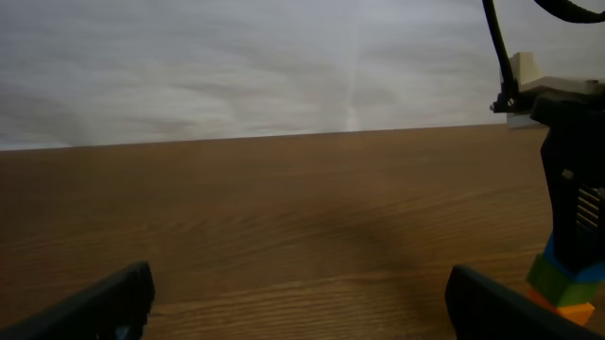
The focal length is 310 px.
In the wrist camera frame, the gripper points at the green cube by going down.
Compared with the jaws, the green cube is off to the right.
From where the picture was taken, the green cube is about 21 centimetres away.
